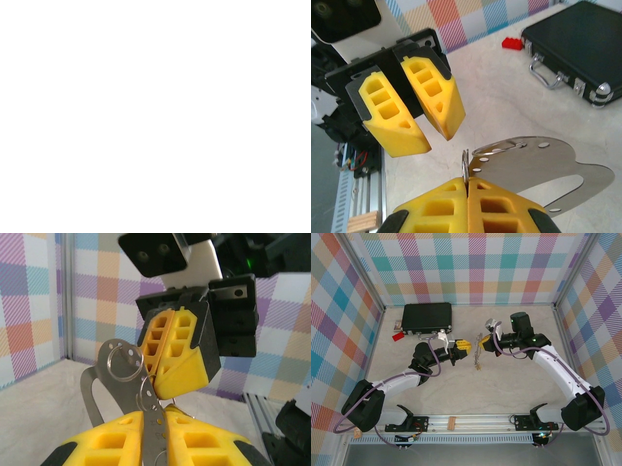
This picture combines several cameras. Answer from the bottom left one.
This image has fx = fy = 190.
| straight-line distance the plate at (114, 374) to pixel (100, 246) (cm) | 71.3 |
| the plate at (114, 374) depth estimate (cm) | 12.7 |
| pixel (100, 246) distance from lens (cm) | 69.4 |
| pixel (139, 269) z-depth (cm) | 15.0 |
| pixel (116, 388) camera range (cm) | 12.8 |
